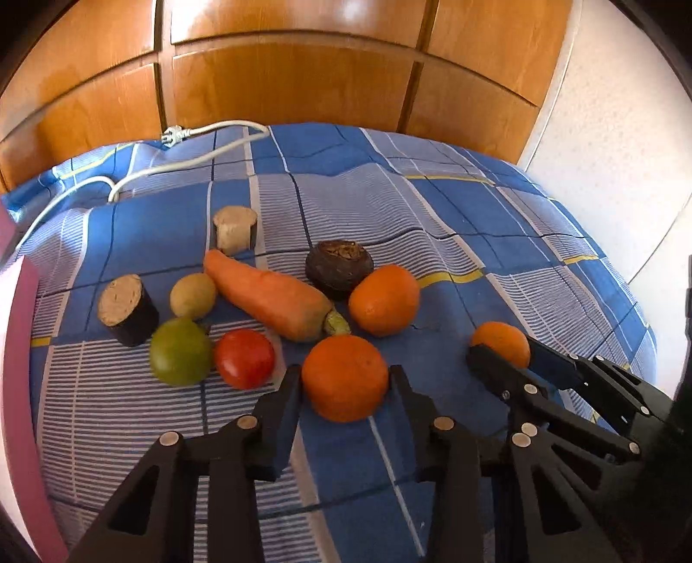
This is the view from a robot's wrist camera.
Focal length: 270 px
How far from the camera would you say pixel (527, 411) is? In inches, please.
3.3 inches
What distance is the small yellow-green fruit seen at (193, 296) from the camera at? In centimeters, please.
13.0 centimeters
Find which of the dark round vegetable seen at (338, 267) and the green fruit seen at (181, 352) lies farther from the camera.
The dark round vegetable
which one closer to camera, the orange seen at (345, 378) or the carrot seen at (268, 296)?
The orange
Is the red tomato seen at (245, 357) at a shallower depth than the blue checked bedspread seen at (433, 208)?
Yep
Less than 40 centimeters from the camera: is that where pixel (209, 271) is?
Yep
